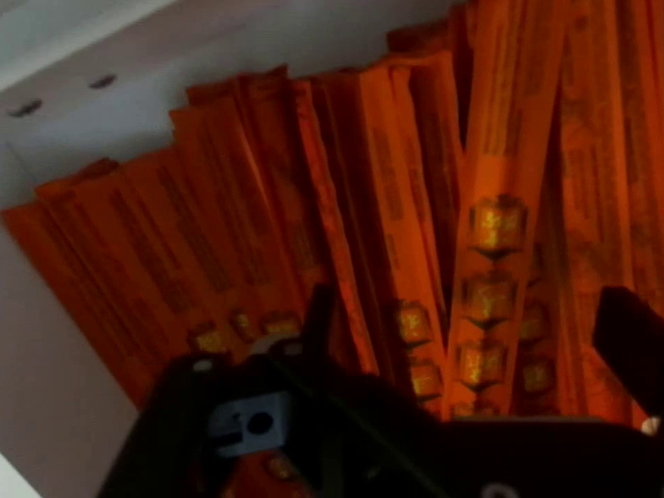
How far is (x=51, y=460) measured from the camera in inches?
6.93

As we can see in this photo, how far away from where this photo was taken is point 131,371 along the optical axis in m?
0.223

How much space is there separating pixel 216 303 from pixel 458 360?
0.106 metres

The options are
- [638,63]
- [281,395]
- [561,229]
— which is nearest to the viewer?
[281,395]

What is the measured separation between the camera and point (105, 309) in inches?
8.51

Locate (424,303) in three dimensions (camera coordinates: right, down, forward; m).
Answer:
(0.038, 0.022, 0.205)

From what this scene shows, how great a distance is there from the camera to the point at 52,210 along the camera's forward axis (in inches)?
8.01

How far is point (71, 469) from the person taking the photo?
18.2cm

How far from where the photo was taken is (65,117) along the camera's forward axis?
7.90 inches

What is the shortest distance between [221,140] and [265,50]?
36 mm

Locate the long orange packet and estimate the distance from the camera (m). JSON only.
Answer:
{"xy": [500, 194], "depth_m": 0.167}

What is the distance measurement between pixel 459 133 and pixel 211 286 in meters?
0.121

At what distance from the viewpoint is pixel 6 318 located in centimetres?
18.1

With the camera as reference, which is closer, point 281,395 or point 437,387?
point 281,395

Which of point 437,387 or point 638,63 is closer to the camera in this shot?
point 638,63

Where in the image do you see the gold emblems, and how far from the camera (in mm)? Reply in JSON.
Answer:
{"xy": [488, 298], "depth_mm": 185}

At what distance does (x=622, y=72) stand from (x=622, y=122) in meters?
0.016

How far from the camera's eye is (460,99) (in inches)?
6.70

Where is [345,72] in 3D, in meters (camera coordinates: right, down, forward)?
(0.005, -0.061, 0.176)
